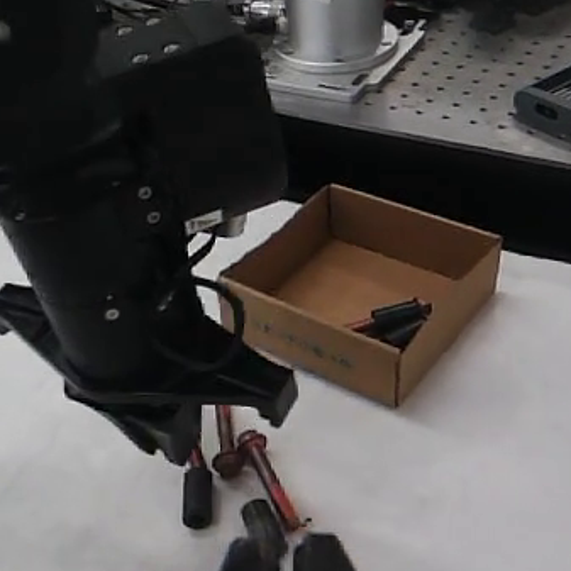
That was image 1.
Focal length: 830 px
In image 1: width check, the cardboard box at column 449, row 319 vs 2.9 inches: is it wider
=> yep
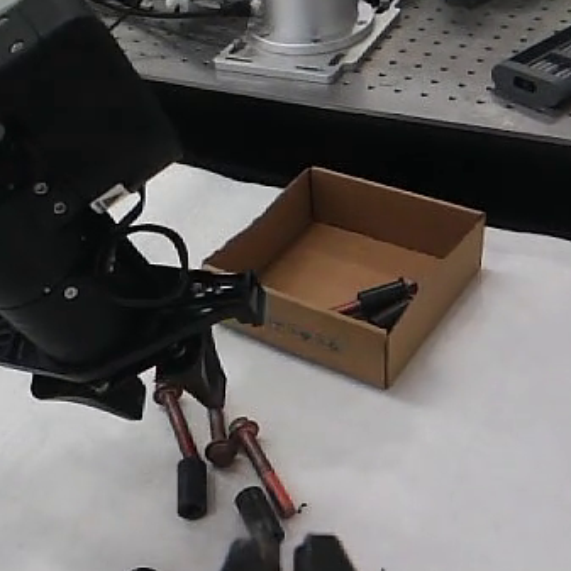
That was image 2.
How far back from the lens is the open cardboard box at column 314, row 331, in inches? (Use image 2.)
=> 21.3
